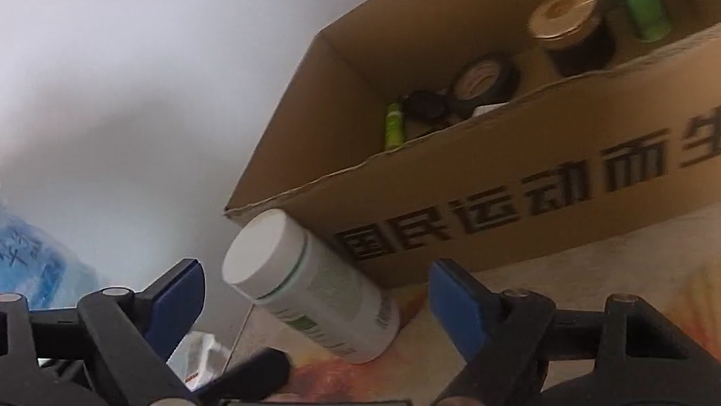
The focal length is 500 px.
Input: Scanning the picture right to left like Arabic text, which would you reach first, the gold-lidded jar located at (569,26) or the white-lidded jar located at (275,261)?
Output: The gold-lidded jar.
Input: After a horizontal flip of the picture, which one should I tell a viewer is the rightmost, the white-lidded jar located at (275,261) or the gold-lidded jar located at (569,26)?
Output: The white-lidded jar.
